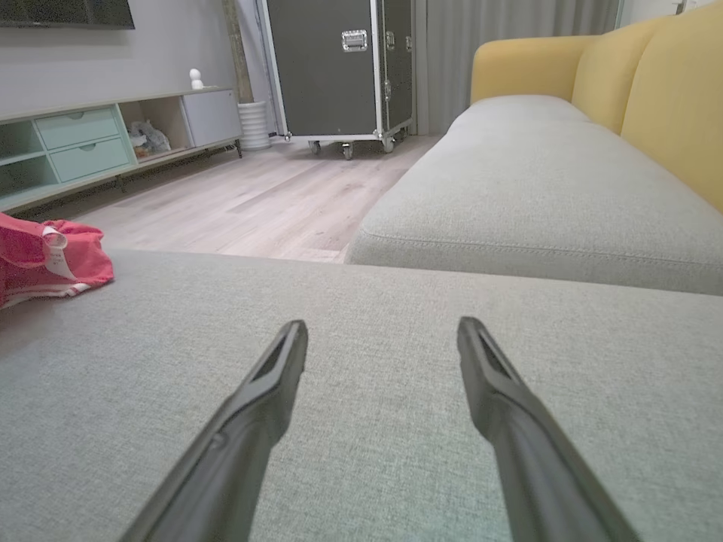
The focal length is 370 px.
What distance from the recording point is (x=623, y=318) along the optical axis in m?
0.259

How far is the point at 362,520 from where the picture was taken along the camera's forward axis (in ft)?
0.461

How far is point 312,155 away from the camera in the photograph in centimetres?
286.7

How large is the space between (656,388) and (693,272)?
33.9cm

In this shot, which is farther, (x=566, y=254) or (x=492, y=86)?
(x=492, y=86)

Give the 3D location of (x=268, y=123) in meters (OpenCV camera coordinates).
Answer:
(-0.798, -1.268, 3.342)

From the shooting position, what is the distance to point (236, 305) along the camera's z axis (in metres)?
0.306

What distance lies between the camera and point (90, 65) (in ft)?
7.283

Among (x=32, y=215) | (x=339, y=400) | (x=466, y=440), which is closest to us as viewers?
(x=466, y=440)

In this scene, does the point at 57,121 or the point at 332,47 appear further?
the point at 332,47

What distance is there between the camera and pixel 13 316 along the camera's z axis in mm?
318

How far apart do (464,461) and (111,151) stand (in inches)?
94.73

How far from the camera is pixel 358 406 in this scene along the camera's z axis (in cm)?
19.2

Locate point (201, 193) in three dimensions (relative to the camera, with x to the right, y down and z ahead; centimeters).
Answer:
(-88.7, -42.4, 213.7)

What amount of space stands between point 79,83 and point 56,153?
674 mm

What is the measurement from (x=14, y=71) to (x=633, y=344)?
106.56 inches

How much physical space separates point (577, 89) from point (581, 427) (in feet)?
7.906

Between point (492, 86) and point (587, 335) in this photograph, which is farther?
point (492, 86)

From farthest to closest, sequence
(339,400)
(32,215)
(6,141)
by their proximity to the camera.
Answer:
(32,215)
(6,141)
(339,400)

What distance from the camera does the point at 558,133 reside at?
1.007 meters

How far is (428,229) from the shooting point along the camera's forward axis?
0.538 metres

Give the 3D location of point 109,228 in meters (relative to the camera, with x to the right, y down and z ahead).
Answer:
(-1.140, -0.190, 1.732)

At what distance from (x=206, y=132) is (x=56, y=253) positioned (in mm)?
2545
